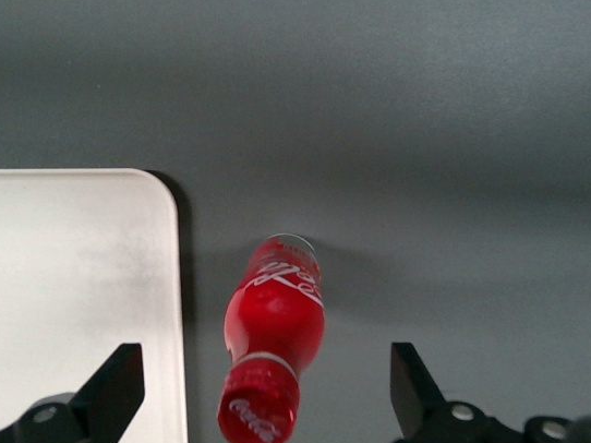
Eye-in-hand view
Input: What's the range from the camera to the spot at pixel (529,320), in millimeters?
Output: about 322 millimeters
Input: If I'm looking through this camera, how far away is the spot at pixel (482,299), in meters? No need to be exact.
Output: about 0.32 meters
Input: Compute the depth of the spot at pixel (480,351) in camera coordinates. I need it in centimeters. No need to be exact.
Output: about 33 centimeters
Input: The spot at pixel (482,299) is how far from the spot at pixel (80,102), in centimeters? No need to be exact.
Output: about 33 centimeters
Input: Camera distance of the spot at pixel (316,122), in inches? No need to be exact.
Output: about 12 inches
